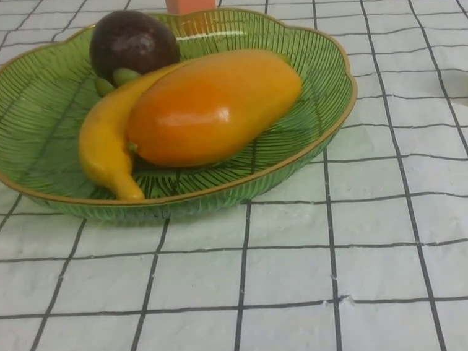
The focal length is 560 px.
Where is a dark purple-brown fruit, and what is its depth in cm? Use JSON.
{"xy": [134, 42], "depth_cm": 38.9}
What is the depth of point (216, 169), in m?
0.368
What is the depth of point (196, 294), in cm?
28.9
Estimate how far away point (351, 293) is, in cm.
28.7
